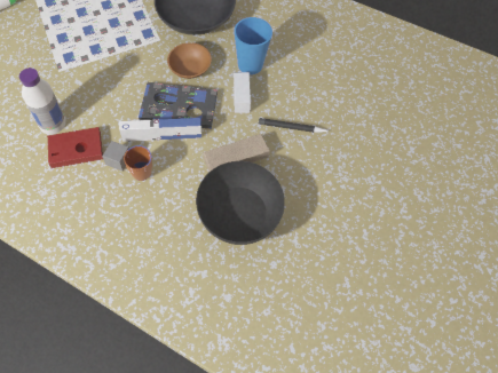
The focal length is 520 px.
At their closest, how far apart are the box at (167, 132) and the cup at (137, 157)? About 4.1cm.
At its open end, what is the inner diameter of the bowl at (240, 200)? About 13.8cm.
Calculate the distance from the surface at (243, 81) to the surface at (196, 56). About 12.3cm.
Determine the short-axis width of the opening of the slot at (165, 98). About 2.4cm.
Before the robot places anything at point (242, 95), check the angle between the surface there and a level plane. About 0 deg.
